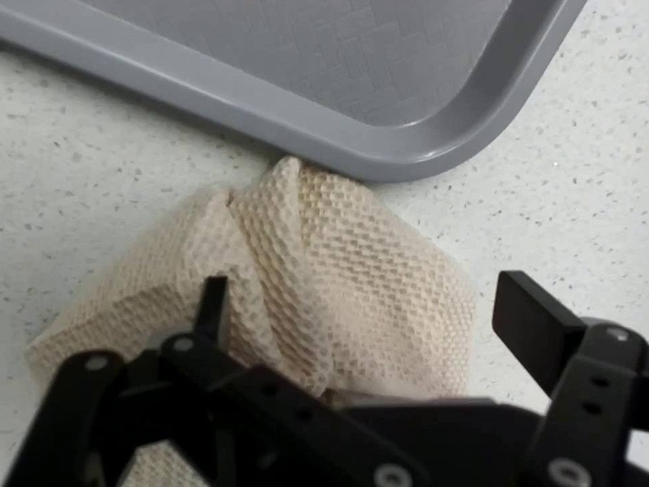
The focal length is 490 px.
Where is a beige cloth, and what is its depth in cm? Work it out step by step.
Location: (350, 295)
Edges: (111, 268), (469, 284)
Span in pixels = √((469 - 111)² + (284 - 268)²) = 358 px
True span ≈ 16.4 cm
Depth = focal length × true span / span in pixels = 490 × 16.4 / 358 = 22.4 cm
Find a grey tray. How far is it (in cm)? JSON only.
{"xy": [380, 85], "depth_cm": 20.8}
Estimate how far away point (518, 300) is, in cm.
14.4
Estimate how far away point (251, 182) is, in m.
0.222
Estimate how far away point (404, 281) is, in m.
0.225
